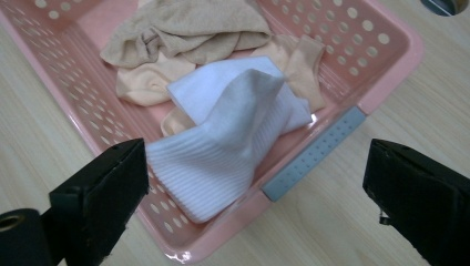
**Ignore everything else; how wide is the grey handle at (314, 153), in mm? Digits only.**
12

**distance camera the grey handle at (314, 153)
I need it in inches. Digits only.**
5.6

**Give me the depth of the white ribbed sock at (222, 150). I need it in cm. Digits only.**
15.0

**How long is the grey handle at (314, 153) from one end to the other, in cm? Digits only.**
7.7

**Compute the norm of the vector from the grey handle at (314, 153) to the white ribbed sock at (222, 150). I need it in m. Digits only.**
0.055

